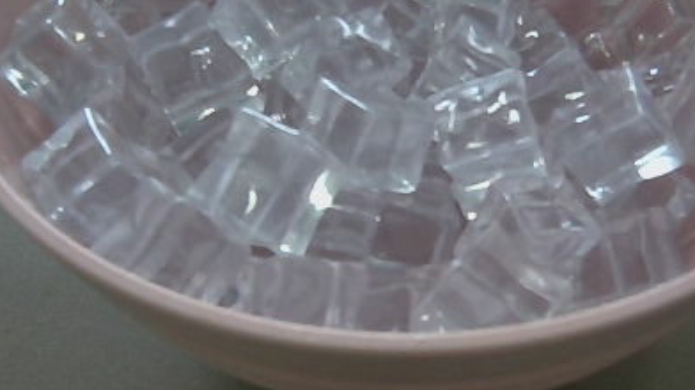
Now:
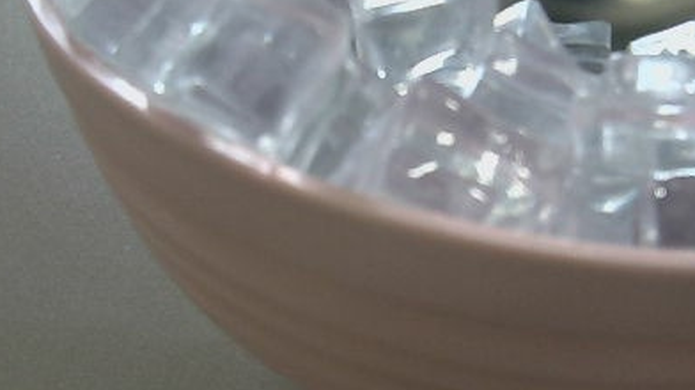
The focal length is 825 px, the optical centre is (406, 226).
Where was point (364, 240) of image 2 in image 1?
moved
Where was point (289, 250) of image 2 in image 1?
moved
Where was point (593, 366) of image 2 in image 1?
moved
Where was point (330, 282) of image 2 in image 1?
moved
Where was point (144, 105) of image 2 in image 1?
moved
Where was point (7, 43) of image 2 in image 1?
out of view
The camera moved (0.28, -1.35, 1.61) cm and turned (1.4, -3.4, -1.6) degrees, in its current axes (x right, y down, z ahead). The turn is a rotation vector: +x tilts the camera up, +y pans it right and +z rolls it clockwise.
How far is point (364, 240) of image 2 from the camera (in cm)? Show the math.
In image 1: it moved, so can't triangulate
Estimated depth: about 9.7 cm
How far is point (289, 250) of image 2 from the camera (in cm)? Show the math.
In image 1: it moved, so can't triangulate
Estimated depth: about 10.6 cm
